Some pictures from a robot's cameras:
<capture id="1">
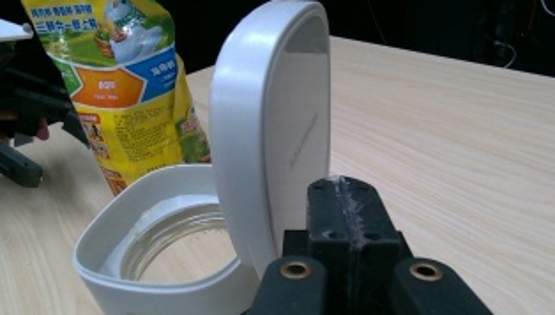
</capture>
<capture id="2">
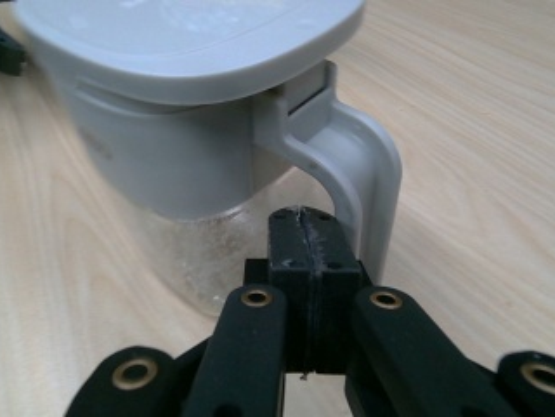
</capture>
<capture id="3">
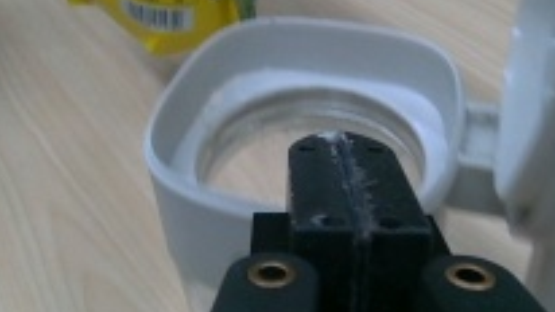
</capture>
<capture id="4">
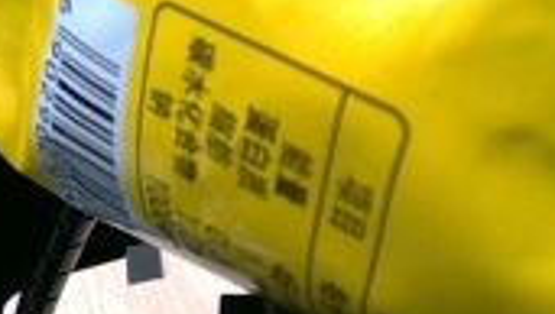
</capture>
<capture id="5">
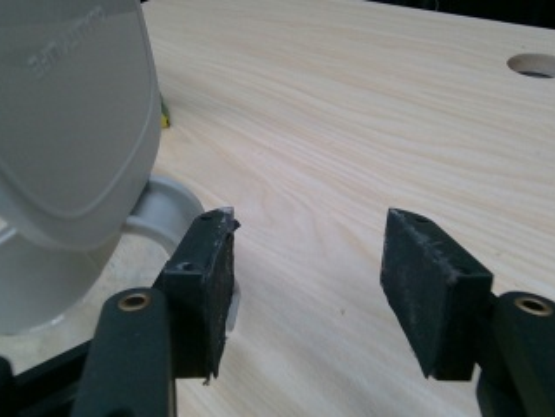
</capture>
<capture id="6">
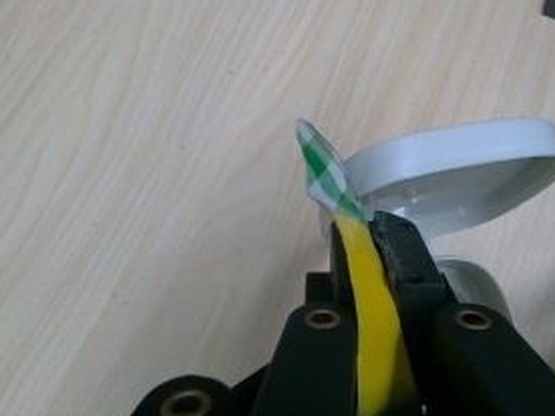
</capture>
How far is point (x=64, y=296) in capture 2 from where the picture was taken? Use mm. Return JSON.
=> {"estimate_mm": 168}
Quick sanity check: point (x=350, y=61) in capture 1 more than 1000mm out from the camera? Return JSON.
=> {"estimate": false}
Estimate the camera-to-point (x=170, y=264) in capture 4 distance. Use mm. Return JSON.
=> {"estimate_mm": 425}
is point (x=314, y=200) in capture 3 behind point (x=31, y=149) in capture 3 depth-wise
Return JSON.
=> {"estimate": false}
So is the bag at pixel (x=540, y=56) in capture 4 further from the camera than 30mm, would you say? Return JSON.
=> {"estimate": true}
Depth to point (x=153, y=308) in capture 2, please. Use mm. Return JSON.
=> {"estimate_mm": 164}
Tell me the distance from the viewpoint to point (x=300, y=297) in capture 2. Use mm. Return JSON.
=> {"estimate_mm": 78}
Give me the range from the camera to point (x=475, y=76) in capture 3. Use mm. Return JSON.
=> {"estimate_mm": 319}
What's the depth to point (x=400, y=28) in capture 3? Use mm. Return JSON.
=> {"estimate_mm": 356}
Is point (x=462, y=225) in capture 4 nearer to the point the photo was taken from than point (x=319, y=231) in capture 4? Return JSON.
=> {"estimate": true}
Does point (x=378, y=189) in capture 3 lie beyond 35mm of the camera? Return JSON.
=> {"estimate": true}
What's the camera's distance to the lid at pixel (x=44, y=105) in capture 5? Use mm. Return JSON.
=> {"estimate_mm": 79}
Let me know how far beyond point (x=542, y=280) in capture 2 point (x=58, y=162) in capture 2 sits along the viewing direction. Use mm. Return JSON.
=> {"estimate_mm": 57}
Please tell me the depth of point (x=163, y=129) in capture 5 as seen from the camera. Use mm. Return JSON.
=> {"estimate_mm": 322}
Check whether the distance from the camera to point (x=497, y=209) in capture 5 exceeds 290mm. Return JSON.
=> {"estimate": false}
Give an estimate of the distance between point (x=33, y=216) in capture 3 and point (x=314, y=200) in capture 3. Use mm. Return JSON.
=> {"estimate_mm": 211}
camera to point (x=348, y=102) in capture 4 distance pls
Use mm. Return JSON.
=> {"estimate_mm": 56}
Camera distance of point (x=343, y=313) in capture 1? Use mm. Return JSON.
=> {"estimate_mm": 78}
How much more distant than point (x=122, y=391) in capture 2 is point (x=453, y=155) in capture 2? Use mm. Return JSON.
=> {"estimate_mm": 174}
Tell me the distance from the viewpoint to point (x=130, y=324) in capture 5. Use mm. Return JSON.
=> {"estimate_mm": 61}
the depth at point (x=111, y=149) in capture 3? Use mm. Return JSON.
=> {"estimate_mm": 291}
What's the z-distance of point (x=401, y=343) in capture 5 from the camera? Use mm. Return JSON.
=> {"estimate_mm": 173}
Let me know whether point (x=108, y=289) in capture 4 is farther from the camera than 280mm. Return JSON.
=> {"estimate": true}
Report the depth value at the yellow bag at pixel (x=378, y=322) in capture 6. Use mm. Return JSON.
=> {"estimate_mm": 76}
